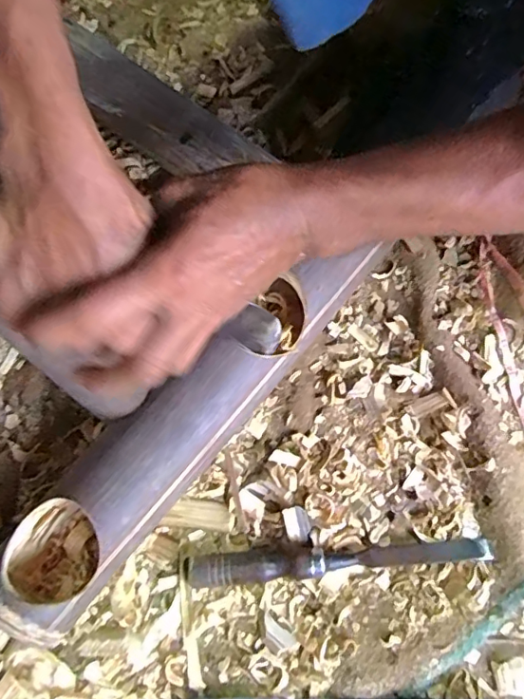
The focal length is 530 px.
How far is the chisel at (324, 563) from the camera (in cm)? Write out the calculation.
Edges: (185, 571), (489, 545)
Actual span ≈ 25.0 cm
Span in pixels = √((489 - 185)² + (571 - 545)²) = 305 px
Depth = focal length × actual span / span in pixels = 530 × 25.0 / 305 = 43.4 cm
